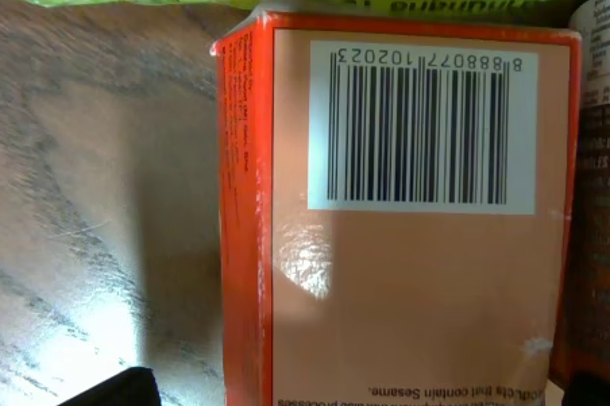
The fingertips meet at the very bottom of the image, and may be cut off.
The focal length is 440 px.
> How far sideways, vertically and forward or back is the box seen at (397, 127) from the tool tip?
Right: 0.8 centimetres, up: 5.7 centimetres and forward: 0.3 centimetres.
